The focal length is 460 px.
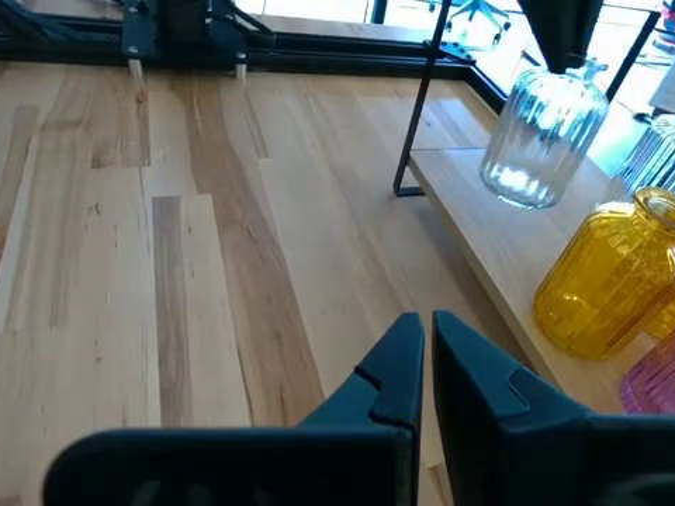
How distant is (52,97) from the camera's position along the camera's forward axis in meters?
0.45

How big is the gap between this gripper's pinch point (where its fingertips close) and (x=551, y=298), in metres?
0.19

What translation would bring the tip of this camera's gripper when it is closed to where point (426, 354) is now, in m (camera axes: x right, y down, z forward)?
(0.037, 0.048, 0.186)

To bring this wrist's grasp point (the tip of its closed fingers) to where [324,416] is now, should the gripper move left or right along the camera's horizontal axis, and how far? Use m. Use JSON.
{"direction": "left", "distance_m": 0.023}

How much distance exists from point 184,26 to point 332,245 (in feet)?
1.04

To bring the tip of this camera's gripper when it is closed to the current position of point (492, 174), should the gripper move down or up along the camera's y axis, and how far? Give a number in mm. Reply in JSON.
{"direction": "up", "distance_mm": 72}

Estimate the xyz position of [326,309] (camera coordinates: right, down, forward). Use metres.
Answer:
(-0.006, 0.039, 0.317)

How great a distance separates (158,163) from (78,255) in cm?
11.4

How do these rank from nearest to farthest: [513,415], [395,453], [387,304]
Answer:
[395,453]
[513,415]
[387,304]

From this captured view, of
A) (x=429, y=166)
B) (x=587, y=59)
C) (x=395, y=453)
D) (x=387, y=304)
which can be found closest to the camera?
(x=395, y=453)

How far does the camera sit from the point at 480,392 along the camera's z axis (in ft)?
0.21

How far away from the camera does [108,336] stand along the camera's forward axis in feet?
0.93

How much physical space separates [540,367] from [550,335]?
0.067 feet

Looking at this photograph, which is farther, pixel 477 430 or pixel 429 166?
pixel 429 166

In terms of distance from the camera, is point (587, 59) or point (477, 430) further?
point (587, 59)

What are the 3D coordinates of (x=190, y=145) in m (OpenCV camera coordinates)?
(-0.132, -0.097, 0.428)

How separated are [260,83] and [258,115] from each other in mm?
73

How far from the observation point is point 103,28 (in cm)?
52.2

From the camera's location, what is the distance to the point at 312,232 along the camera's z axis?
0.37 metres

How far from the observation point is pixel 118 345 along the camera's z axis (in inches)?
10.99

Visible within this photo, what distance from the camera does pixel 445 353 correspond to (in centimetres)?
8.3

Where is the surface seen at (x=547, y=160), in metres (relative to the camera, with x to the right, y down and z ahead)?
(0.133, -0.058, 0.277)

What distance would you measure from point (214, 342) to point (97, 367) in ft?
0.20

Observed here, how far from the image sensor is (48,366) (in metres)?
0.26

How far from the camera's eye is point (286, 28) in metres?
0.62

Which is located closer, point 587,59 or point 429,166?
point 587,59

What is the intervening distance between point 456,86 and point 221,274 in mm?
452
